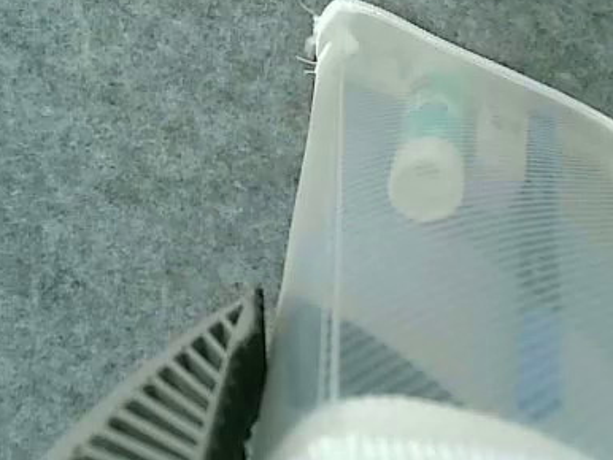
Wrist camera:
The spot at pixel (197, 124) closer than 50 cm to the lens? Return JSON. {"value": true}
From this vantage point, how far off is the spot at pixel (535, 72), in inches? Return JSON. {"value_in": 10.7}
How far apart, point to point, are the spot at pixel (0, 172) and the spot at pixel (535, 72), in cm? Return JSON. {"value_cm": 19.9}
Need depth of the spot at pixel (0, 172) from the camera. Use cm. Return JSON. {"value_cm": 25.7}
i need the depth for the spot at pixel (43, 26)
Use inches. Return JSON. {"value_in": 10.5}
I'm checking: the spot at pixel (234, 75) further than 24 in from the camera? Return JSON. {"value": false}
